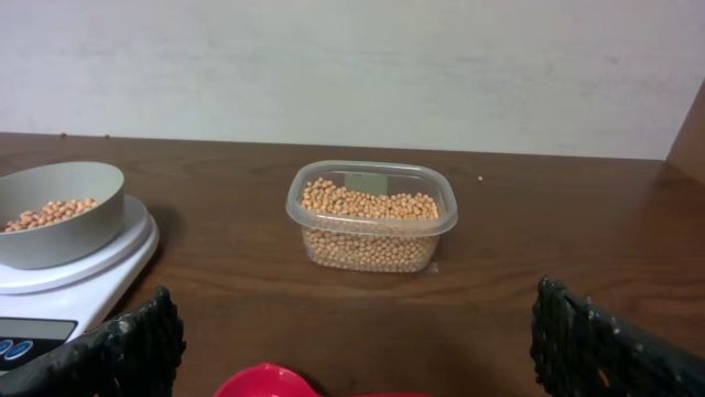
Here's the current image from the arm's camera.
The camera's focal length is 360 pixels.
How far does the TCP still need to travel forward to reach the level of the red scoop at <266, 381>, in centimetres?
8.4
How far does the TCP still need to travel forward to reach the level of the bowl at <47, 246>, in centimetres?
15.8
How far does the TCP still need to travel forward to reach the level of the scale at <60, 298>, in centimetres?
15.1
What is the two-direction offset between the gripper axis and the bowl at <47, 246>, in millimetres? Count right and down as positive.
-233, 77
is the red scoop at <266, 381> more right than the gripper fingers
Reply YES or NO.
NO
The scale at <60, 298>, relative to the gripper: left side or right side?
left
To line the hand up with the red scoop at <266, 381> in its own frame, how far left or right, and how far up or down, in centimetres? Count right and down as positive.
-5.3, 12.8
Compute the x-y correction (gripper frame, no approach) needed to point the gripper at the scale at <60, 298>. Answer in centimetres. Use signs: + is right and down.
-23.3, 12.1
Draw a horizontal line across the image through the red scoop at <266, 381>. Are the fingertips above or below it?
above
